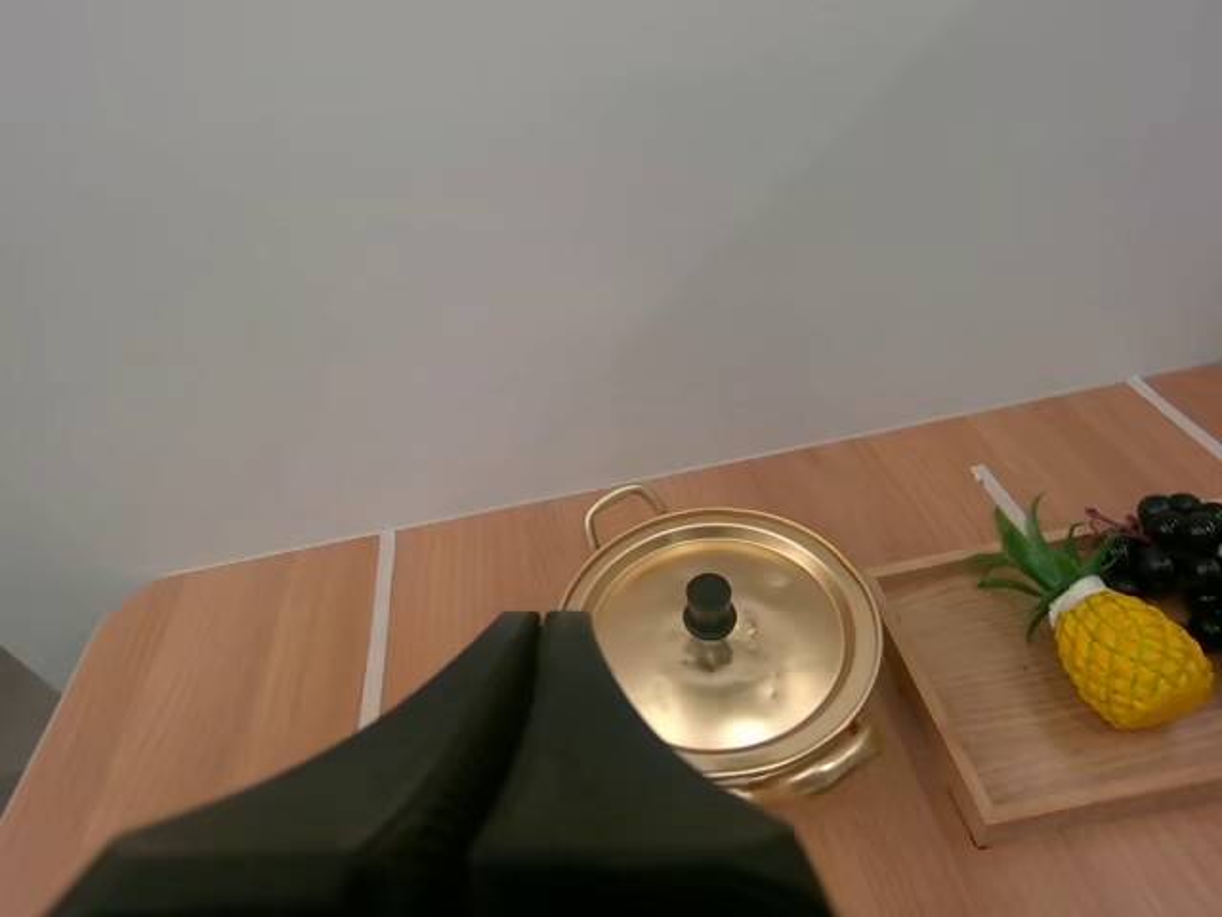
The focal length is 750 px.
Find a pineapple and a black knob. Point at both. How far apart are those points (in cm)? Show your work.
Pineapple: pixel (1131, 660), depth ≈ 35.4 cm
Black knob: pixel (711, 616), depth ≈ 36.5 cm
Offset across the image ≈ 20.2 cm
Depth offset = 36.5 − 35.4 = 1.1 cm
Total distance = √(offset across the image² + depth offset²) = √(20.2² + 1.1²) = 20.2 cm
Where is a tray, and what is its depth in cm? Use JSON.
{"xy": [1033, 763], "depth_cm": 37.6}
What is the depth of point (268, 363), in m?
0.473
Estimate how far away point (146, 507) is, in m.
0.530
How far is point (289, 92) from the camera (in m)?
0.376
